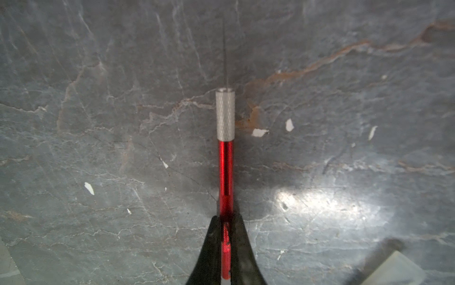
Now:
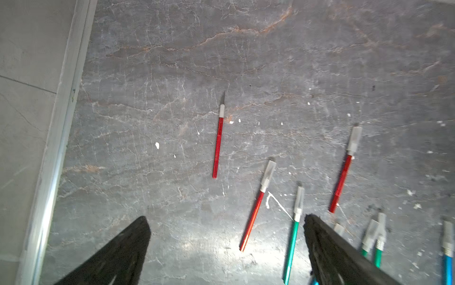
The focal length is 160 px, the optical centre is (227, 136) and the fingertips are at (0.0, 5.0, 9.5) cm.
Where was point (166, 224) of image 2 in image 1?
out of view
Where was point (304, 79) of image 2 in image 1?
out of view
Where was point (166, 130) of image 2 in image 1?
[92, 158]
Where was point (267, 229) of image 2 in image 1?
out of view
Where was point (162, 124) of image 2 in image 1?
[79, 143]
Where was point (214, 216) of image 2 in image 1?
out of view
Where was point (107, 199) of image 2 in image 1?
[58, 257]
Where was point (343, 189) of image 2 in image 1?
out of view
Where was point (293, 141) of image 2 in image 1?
out of view
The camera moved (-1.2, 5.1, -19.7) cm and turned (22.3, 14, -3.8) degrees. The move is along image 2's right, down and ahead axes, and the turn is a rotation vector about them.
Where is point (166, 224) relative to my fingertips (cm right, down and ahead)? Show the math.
Match in image 1: out of view, so can't triangulate
Estimated depth ≈ 25.9 cm
Right of the camera ≈ -9.8 cm
Down from the camera ≈ 13.3 cm
Offset = (right, down, depth) - fingertips = (-9.8, 13.3, 25.9) - (0.0, 5.0, 9.5) = (-9.8, 8.3, 16.4) cm
Between the fingers? no
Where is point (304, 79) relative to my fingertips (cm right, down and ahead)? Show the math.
Match in image 1: out of view, so can't triangulate
Estimated depth ≈ 27.7 cm
Right of the camera ≈ 13.4 cm
Down from the camera ≈ -9.3 cm
Offset = (right, down, depth) - fingertips = (13.4, -9.3, 27.7) - (0.0, 5.0, 9.5) = (13.4, -14.3, 18.2) cm
Between the fingers? no
